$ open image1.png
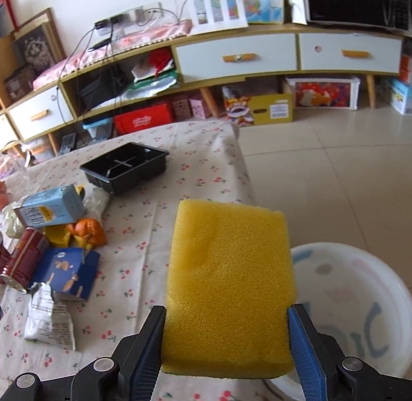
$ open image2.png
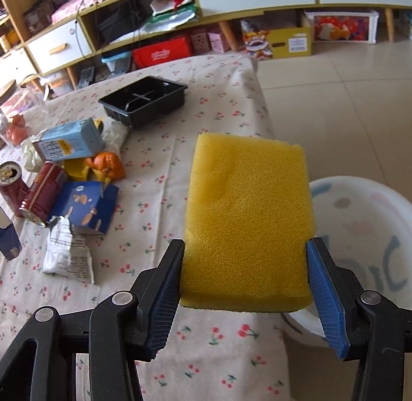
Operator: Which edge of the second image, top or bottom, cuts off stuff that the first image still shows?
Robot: Top
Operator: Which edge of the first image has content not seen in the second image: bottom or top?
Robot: Top
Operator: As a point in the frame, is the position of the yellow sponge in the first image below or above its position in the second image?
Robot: Below
